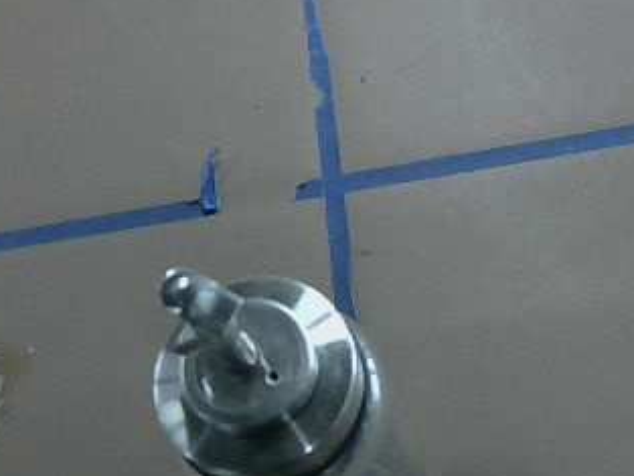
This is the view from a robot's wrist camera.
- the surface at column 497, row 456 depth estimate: 37.7 centimetres.
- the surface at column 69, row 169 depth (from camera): 47.3 centimetres.
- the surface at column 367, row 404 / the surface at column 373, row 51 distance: 26.8 centimetres.
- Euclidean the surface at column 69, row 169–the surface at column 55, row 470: 14.7 centimetres.
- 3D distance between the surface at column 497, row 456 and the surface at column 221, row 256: 15.3 centimetres.
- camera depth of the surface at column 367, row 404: 24.3 centimetres.
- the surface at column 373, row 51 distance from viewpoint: 47.2 centimetres.
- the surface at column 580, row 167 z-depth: 42.5 centimetres.
